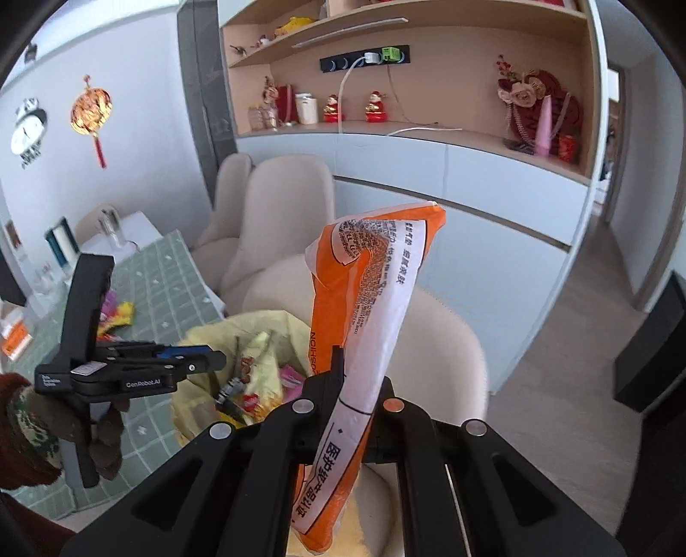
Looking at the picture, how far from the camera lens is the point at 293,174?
0.885 meters

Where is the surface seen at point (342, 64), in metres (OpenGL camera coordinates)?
(-0.009, 1.036, -0.902)

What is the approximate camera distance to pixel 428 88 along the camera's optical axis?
77.4cm

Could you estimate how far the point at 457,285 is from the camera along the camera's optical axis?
872 mm

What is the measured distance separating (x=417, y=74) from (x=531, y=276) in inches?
33.58

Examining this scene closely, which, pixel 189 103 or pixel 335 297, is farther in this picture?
pixel 189 103

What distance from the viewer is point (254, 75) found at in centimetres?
114.6

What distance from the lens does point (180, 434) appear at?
0.215 metres

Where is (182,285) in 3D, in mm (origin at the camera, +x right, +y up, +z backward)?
(-359, 4, -508)

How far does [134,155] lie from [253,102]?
116.3 cm

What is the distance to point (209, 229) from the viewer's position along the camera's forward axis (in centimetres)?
137.1

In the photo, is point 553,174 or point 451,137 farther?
point 451,137

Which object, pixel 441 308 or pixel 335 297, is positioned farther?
pixel 441 308

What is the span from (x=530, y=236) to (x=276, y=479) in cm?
79.2

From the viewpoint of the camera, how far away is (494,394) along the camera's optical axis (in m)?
0.992

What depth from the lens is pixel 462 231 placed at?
0.755 metres

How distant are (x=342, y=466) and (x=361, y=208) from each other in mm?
991
